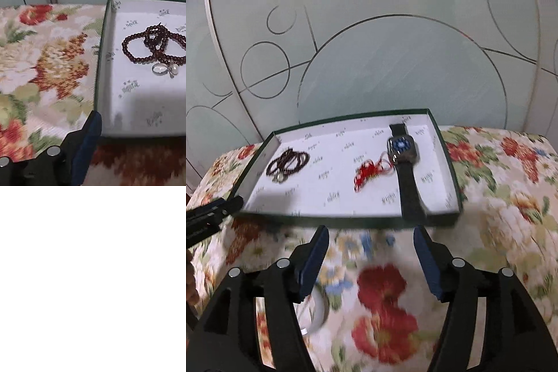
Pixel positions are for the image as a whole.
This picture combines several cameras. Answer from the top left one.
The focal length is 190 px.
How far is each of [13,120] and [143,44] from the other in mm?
176

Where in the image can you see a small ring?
[160,69]

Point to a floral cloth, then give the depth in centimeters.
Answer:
(2, 76), 21.6 centimeters

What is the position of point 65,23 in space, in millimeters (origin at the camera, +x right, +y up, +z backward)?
(-45, 100, -261)

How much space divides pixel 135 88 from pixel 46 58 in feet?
0.373

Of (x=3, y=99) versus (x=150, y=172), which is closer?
(x=150, y=172)

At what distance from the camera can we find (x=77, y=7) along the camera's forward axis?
0.282 meters

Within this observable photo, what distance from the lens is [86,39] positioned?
23.5cm

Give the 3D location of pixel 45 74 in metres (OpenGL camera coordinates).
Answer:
(-0.056, 0.020, -0.210)

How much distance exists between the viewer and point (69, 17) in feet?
0.880

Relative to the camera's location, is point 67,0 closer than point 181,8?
No

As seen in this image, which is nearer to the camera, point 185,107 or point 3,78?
point 185,107

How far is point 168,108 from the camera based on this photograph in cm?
16.8

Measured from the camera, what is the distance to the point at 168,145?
0.150 meters

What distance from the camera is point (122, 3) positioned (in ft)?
0.809

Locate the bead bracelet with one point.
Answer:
(158,45)

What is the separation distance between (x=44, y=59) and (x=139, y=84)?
0.391 ft

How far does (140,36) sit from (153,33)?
1.7 cm

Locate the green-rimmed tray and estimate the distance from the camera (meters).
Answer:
[98,76], 0.156 meters

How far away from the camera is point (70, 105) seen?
0.604ft

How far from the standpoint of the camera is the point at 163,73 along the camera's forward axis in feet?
0.627
